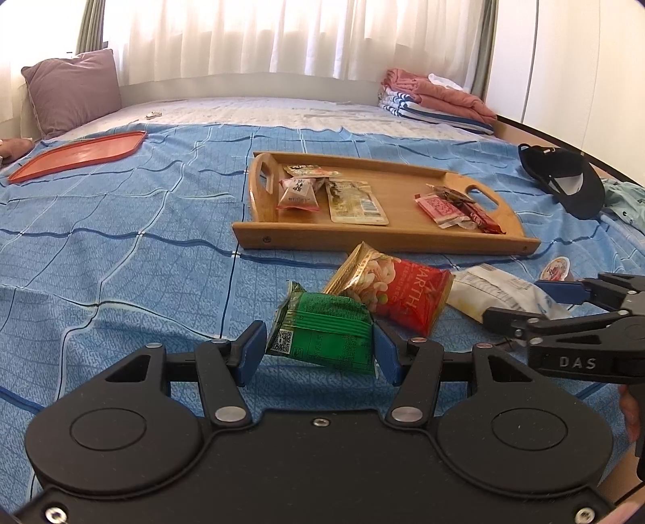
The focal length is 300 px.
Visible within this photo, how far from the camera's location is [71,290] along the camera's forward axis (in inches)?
7.37

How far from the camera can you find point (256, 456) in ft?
0.15

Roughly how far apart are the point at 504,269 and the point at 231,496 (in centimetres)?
34.0

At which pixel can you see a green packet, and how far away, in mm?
[323,335], 143 mm

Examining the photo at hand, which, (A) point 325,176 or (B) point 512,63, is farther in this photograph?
(B) point 512,63

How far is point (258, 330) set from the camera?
0.13 m

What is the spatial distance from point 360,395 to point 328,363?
0.126 feet

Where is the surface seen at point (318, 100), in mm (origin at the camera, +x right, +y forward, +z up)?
(-16, 1517, 848)

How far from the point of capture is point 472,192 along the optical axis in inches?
18.55

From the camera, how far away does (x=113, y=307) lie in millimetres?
173

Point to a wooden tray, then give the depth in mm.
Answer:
[387, 238], 285 mm

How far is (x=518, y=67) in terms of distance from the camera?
1.06m

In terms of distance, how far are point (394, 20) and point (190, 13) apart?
1.13 meters

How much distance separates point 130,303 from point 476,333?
260mm

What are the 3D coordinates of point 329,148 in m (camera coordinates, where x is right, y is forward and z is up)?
(0.016, 0.576, 0.210)

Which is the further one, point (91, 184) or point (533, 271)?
point (91, 184)

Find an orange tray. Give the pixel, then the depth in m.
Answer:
(81, 155), 0.502 m

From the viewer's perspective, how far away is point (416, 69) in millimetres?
1499

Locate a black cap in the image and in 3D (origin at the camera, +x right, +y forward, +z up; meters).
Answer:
[564, 181], at (0.696, 0.634, 0.206)

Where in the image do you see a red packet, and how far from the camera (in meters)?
(395,292), 0.200 meters

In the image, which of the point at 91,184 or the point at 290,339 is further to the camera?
the point at 91,184

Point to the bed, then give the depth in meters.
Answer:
(121,250), 0.238 meters

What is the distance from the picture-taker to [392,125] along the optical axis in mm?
1057
